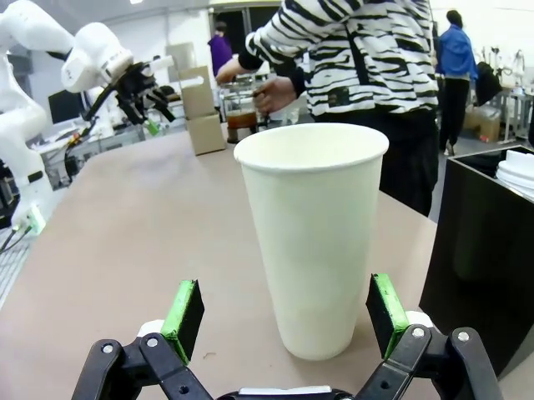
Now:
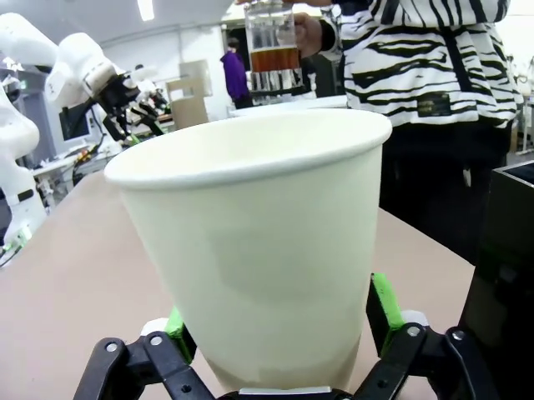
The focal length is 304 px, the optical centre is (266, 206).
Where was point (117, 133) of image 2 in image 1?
[136, 118]
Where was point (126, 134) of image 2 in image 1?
[144, 118]
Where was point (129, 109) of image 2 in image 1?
[145, 96]
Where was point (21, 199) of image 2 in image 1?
[31, 180]
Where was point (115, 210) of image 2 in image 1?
[135, 188]
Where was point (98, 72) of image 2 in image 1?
[119, 62]
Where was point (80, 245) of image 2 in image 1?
[110, 219]
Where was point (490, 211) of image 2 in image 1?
[449, 182]
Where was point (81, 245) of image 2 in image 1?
[110, 219]
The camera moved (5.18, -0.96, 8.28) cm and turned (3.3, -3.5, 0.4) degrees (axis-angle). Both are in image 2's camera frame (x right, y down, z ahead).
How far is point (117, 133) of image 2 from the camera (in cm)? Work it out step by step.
Same point in image 1: (136, 118)
Lens distortion: too large to triangulate
Depth by eye ≈ 56.8 cm
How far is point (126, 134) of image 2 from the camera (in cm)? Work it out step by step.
Same point in image 1: (144, 118)
Lens distortion: too large to triangulate
Depth by eye ≈ 57.8 cm
